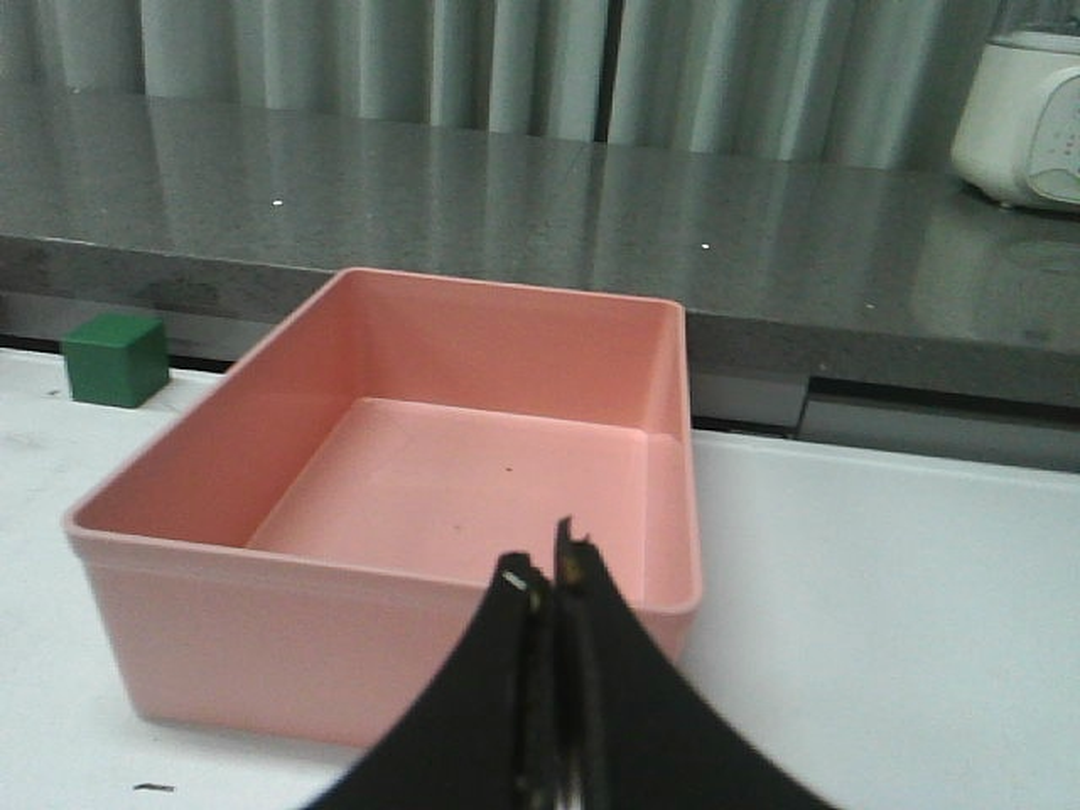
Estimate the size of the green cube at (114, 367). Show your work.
Real size ≈ 6.6 cm
Edge pixels: (114, 314), (114, 404)
Size in pixels = 404 - 314 = 90 px
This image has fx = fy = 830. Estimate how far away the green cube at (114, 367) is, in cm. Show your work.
Depth = focal length * real size / size in pixels = 830 * 6.6 / 90 = 60.9 cm
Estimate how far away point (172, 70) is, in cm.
119.4
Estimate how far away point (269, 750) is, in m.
0.35
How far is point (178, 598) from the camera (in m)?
0.32
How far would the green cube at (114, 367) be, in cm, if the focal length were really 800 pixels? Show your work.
Depth = focal length * real size / size in pixels = 800 * 6.6 / 90 = 58.7 cm
